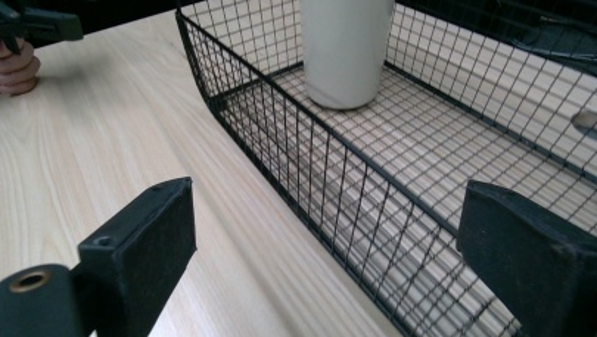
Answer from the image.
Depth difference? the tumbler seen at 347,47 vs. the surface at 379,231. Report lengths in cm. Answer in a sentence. It's 3.6 centimeters deeper.
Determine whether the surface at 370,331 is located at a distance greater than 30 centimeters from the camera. no
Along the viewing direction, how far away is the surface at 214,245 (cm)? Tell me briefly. Close to 23.2 centimeters.
